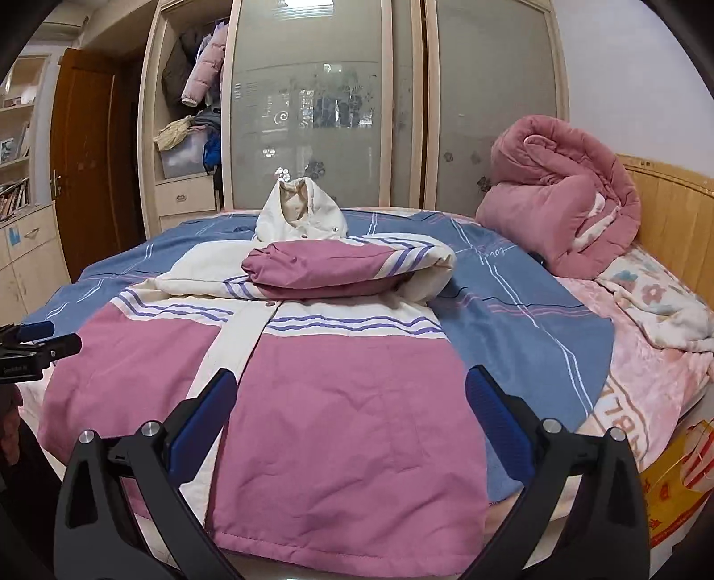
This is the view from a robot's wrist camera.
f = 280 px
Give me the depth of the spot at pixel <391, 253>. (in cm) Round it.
36 centimetres

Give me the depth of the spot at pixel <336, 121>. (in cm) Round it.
108 centimetres

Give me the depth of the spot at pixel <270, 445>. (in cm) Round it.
21 centimetres

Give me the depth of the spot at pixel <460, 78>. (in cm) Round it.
94 centimetres

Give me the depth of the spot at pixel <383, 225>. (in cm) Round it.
91 centimetres

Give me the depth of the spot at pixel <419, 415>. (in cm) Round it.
23 centimetres

